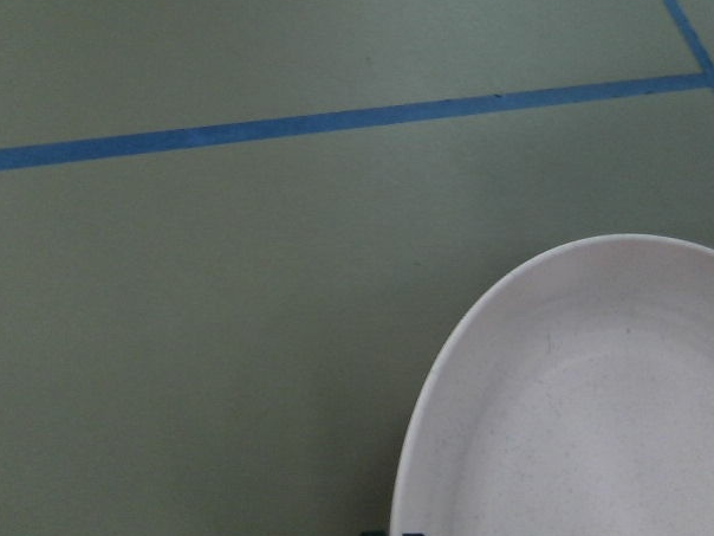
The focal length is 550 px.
If you measured from the camera, would the spot at 521,213 or the spot at 532,381 be closer? Answer in JSON. -> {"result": "spot at 532,381"}
If you measured from the camera, would the spot at 206,323 or the spot at 708,162 be closer? Answer in JSON. -> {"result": "spot at 206,323"}
If you measured from the camera, would the spot at 286,69 or the spot at 693,411 be closer? Answer in JSON. -> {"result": "spot at 693,411"}
What distance separates the spot at 237,15 from the camera in millimeters? Answer in JSON. -> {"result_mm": 264}
How much distance lies between the spot at 693,411 and the spot at 237,15, point to point in millimeters? Answer in JSON. -> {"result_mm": 267}
